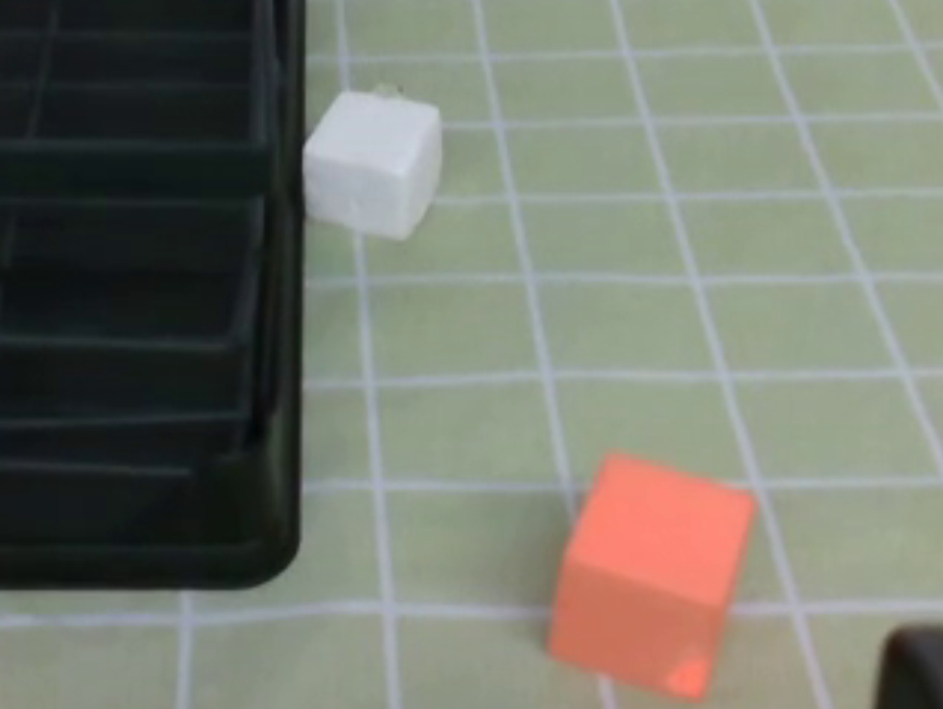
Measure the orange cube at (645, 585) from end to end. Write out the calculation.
Physical span ≈ 5.2 cm
Opposite edges: (620, 679), (676, 473)
Span in the image = sqrt((676 - 620)^2 + (679 - 473)^2) = 213 px
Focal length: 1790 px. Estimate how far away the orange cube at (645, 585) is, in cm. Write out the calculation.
Depth = focal length * physical span / span in the image = 1790 * 5.2 / 213 = 43.7 cm
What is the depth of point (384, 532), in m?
0.473
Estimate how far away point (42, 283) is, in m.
0.519
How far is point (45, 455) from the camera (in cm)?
45.6
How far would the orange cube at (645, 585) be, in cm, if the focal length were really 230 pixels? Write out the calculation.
Depth = focal length * physical span / span in the image = 230 * 5.2 / 213 = 5.6 cm
